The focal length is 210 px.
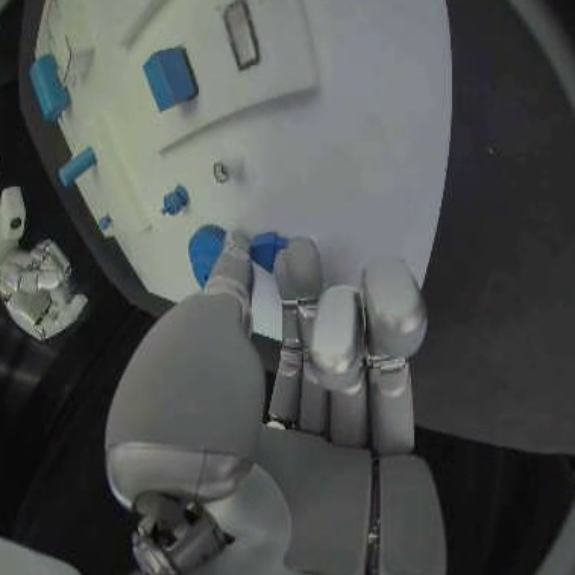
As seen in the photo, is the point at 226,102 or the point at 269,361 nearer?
the point at 226,102

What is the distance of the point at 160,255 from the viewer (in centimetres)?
22.0

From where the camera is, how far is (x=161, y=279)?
26.2 centimetres

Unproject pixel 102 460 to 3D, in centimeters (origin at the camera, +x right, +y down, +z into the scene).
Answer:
(-75.2, 56.7, 49.2)

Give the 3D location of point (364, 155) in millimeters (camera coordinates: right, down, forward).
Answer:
(36, -48, 85)

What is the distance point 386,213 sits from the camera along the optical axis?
0.318 feet

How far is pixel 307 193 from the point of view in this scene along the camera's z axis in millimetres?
108

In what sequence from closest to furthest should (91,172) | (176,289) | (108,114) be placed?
(108,114) → (91,172) → (176,289)

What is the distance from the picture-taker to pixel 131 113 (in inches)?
4.14

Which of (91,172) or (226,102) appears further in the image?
(91,172)

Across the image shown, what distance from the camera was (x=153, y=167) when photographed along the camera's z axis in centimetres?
13.3

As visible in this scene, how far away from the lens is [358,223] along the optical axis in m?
0.107

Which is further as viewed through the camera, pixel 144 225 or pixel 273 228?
pixel 144 225

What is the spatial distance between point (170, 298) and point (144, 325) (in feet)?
3.115

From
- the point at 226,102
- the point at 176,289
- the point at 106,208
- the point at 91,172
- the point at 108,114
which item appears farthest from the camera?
the point at 176,289

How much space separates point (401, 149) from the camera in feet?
0.250

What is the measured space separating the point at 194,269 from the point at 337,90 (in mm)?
148

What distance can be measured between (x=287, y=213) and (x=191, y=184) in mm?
74

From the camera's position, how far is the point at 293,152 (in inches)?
3.78

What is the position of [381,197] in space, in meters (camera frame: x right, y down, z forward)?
(0.047, -0.036, 0.093)

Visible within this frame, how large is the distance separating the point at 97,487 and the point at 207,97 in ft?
3.352

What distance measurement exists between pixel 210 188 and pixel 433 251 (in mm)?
142

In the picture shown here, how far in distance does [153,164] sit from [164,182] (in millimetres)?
15
